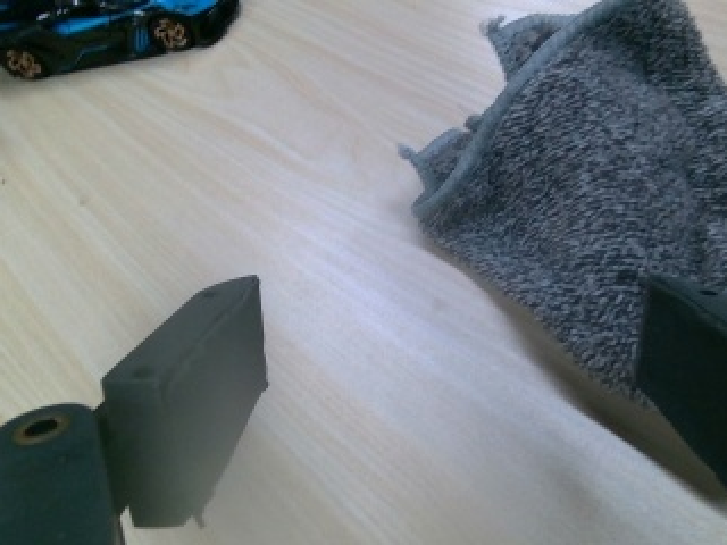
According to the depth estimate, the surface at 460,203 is 6.7 inches from the camera.
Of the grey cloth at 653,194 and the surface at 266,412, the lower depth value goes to the grey cloth at 653,194.
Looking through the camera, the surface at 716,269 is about 4.8 inches away.
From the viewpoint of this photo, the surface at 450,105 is 8.9 inches away.
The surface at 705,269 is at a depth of 4.9 inches.
